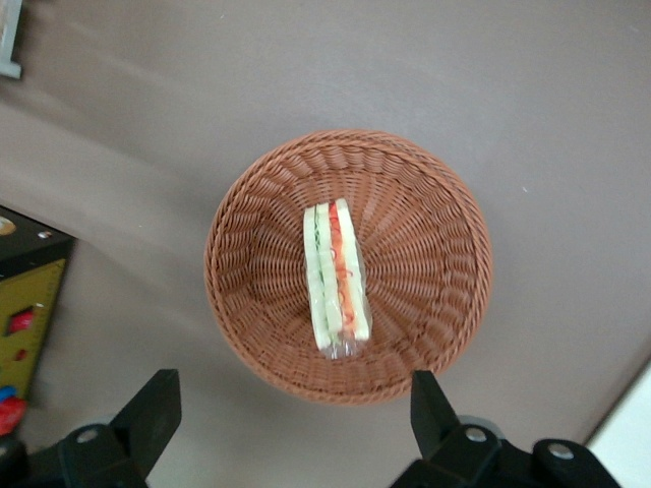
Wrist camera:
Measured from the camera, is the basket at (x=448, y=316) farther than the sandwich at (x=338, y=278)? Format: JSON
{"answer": true}
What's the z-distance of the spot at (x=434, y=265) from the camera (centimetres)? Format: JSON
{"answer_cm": 43.8}
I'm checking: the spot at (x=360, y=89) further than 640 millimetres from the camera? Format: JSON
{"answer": false}
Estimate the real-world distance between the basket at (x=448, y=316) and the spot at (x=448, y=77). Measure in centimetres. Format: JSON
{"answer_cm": 25.2}
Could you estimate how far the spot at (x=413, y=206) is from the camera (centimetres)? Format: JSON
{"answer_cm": 42.5}
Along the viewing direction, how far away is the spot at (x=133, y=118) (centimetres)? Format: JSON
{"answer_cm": 42.7}
